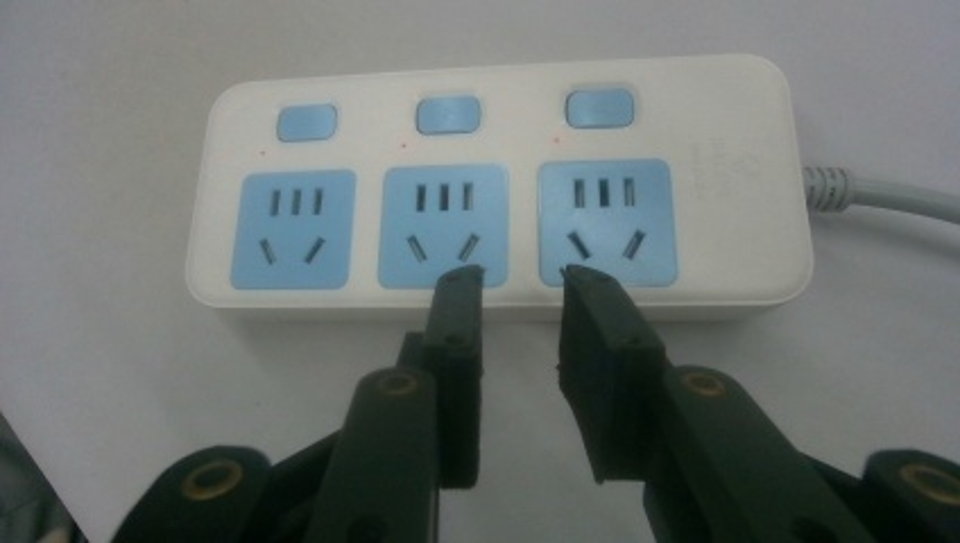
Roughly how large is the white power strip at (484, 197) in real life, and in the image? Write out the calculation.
Real span ≈ 16.3 cm
Opposite edges: (196, 211), (800, 182)
Span in the image = √((800 - 196)² + (211 - 182)²) = 605 px
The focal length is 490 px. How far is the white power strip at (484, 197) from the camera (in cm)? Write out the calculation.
Depth = focal length × real span / span in the image = 490 × 16.3 / 605 = 13.2 cm
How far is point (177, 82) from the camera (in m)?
0.186
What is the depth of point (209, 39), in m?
0.189
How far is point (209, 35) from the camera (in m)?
0.189
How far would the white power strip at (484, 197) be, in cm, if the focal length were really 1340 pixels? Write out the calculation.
Depth = focal length × real span / span in the image = 1340 × 16.3 / 605 = 36.1 cm
